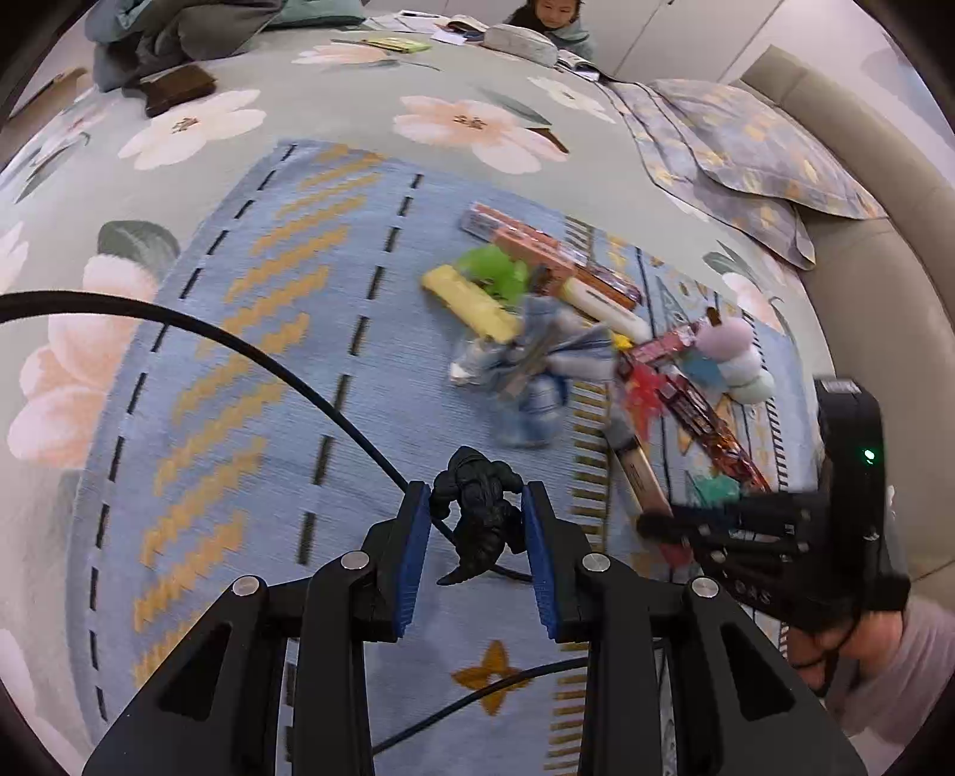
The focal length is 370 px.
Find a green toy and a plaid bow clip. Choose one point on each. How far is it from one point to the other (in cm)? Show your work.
Green toy: at (495, 272), depth ≈ 22.0 cm
Plaid bow clip: at (537, 357), depth ≈ 19.7 cm
Difference in the image plane ≈ 6.1 cm
Depth difference = 22.0 − 19.7 = 2.3 cm
Distance = √(difference in the image plane² + depth difference²) = √(6.1² + 2.3²) = 6.5 cm
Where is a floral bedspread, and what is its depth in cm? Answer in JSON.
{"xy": [466, 125], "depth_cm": 33.9}
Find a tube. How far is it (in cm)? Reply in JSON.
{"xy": [638, 471], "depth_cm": 21.1}
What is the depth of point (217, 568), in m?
0.131
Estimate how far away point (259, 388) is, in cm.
17.2
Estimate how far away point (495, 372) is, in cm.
21.2
